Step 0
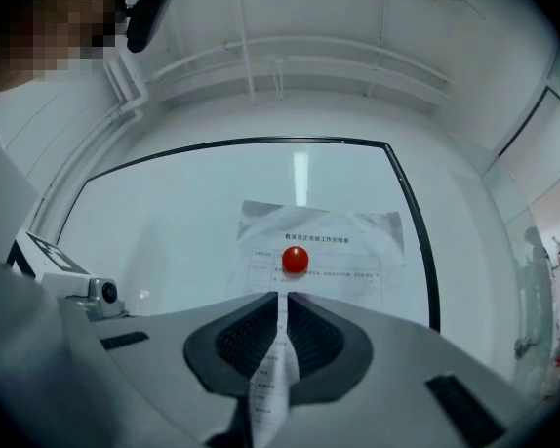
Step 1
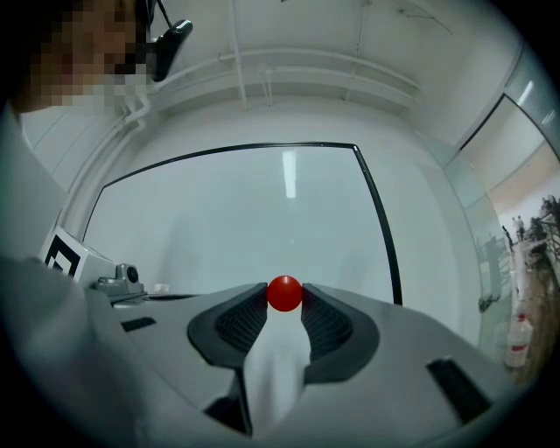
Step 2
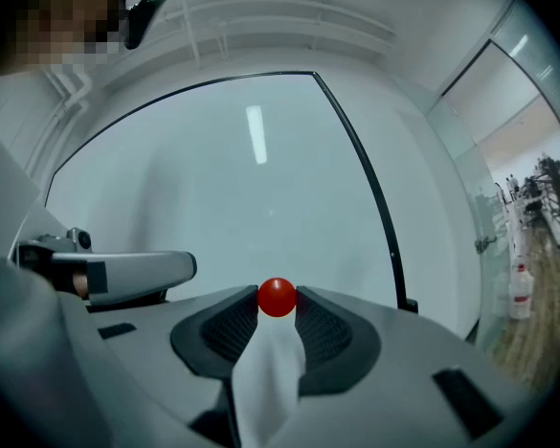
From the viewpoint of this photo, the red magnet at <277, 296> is 10.3 cm away.
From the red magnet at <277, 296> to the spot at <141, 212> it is 24.6 cm.
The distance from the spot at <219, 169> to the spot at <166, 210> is 10.3 cm.
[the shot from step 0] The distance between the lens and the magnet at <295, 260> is 15.1 cm.
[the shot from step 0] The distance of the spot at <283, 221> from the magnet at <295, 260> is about 5.4 cm.
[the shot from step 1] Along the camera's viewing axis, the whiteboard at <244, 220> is 23.5 cm out.
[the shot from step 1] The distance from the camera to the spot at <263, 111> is 114.8 cm.
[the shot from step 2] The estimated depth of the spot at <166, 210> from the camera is 18.2 cm.
